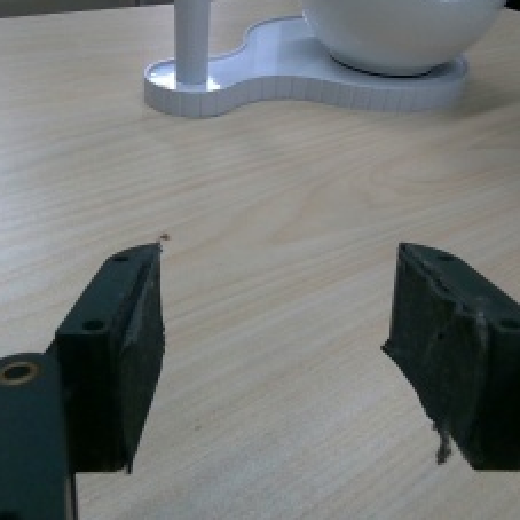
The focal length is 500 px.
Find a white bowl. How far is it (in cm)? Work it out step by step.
Position in the image: (395, 30)
Edge pixels: (308, 22), (493, 22)
Size in pixels = 493 − 308 = 185 px
True size ≈ 11.4 cm
Depth = focal length × true size ÷ size in pixels = 500 × 11.4 ÷ 185 = 30.8 cm
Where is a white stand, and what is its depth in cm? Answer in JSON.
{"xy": [282, 67], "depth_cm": 32.9}
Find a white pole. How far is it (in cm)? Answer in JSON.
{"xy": [186, 42], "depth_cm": 28.6}
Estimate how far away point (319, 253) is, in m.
0.203
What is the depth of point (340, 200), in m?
0.235
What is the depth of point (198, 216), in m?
0.216
